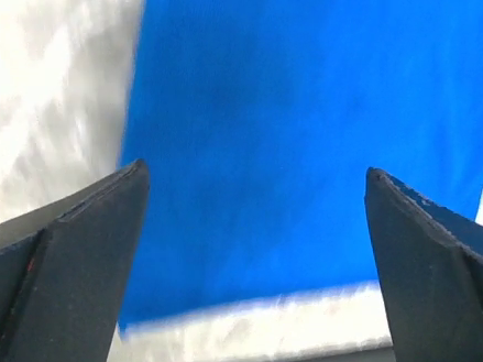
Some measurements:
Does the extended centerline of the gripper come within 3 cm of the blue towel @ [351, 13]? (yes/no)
No.
